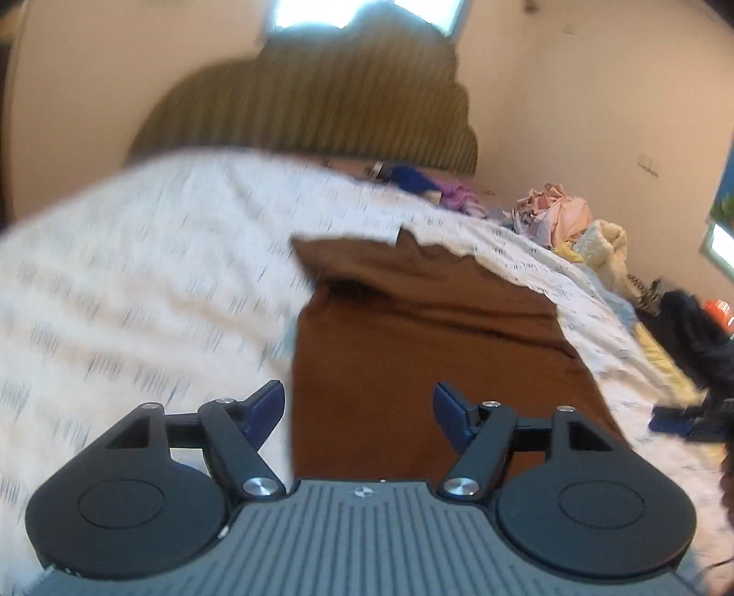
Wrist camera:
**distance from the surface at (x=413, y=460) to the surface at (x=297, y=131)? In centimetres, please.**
I get 124.1 centimetres.

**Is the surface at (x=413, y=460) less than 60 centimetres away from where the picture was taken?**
Yes

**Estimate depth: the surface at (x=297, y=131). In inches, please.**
Depth: 45.6 inches.

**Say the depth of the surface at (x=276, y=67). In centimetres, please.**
93.4 centimetres.

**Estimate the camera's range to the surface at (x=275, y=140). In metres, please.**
1.119 metres or so.

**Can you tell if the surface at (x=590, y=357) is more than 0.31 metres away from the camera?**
Yes

